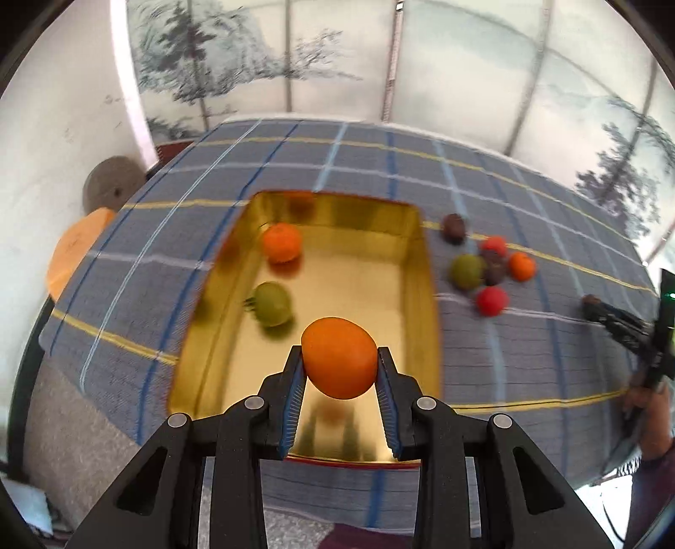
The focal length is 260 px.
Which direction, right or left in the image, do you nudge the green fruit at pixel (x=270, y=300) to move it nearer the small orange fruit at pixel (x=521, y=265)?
right
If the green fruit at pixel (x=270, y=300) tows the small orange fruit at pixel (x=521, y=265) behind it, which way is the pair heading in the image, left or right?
left
